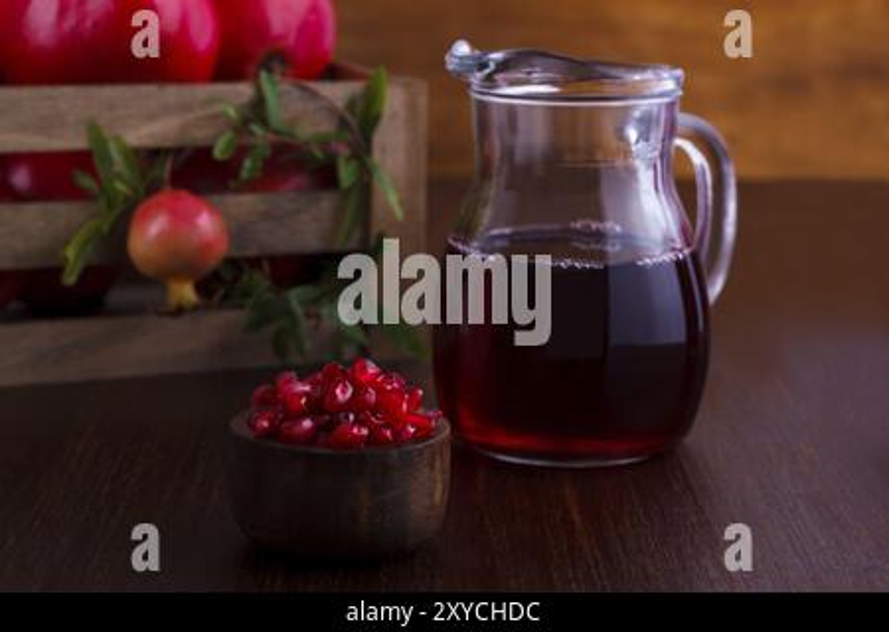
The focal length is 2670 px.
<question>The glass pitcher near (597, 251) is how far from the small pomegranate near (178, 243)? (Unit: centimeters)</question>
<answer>The small pomegranate near (178, 243) and the glass pitcher near (597, 251) are 20.2 centimetres apart.</answer>
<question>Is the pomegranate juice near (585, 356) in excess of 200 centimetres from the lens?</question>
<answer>No.</answer>
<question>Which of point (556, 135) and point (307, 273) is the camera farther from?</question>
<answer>From the camera's viewpoint, the farther of point (556, 135) and point (307, 273) is point (307, 273).</answer>
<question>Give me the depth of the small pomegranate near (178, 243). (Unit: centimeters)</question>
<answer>The depth at the small pomegranate near (178, 243) is 109.2 centimetres.</answer>
